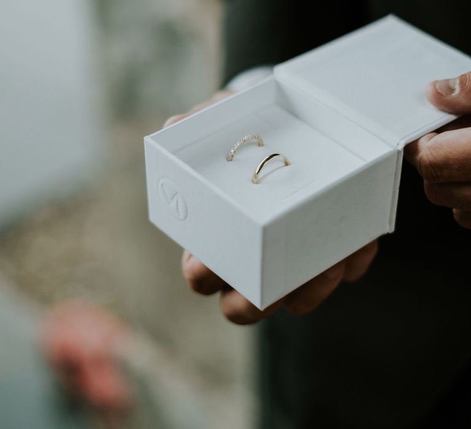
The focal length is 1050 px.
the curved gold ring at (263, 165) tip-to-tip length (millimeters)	18
